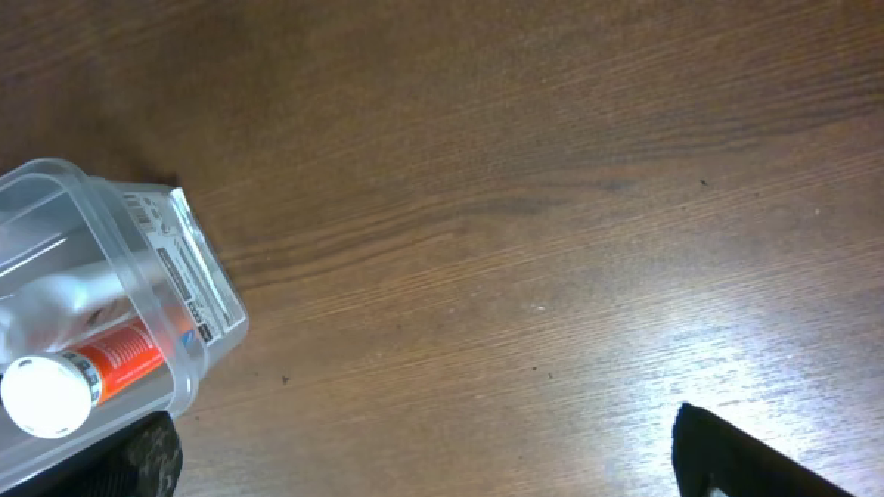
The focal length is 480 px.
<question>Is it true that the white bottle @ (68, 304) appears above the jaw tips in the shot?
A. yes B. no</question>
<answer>A.</answer>
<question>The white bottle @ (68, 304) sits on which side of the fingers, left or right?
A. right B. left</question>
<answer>B.</answer>
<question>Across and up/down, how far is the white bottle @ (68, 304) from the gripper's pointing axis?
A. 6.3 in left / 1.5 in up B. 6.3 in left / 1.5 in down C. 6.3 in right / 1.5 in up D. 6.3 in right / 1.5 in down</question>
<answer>B.</answer>
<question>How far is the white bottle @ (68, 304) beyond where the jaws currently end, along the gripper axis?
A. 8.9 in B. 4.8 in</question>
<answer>B.</answer>
